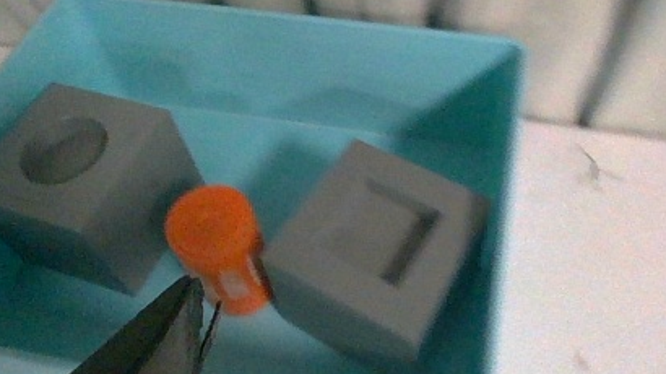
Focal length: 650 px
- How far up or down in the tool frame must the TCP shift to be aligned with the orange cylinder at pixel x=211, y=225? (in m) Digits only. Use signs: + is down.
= 0.141
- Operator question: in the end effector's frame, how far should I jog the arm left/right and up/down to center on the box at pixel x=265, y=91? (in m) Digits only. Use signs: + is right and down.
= -0.098, 0.138
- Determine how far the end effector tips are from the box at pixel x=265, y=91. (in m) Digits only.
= 0.385
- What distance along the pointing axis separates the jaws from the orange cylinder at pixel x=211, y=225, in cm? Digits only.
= 19.5
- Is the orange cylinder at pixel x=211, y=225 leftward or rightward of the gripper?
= left
